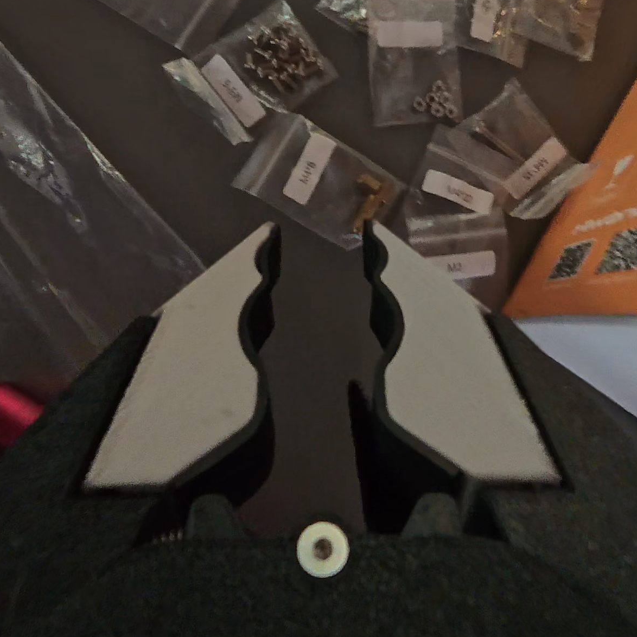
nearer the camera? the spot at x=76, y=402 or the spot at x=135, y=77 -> the spot at x=76, y=402
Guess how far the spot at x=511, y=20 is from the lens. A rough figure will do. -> about 7 inches
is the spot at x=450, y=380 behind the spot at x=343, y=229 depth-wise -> nope
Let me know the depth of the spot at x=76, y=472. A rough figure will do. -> about 3 inches
